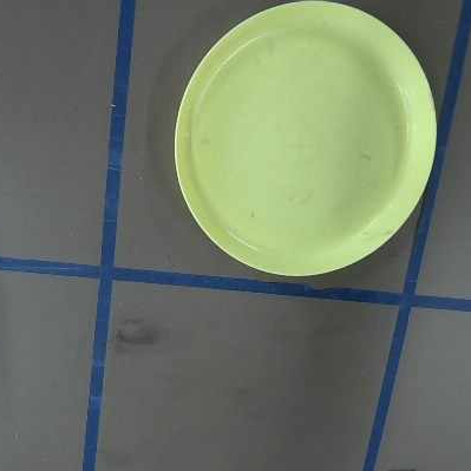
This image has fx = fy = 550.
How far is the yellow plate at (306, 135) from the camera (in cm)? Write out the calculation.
True size: about 18.5 cm
Edges: (175, 138), (436, 138)
Size in the image = 436 - 175 = 261 px
Depth = focal length * true size / size in the image = 550 * 18.5 / 261 = 39.0 cm
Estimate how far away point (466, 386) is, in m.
0.457
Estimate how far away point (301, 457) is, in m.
0.462
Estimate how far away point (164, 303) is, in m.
0.419
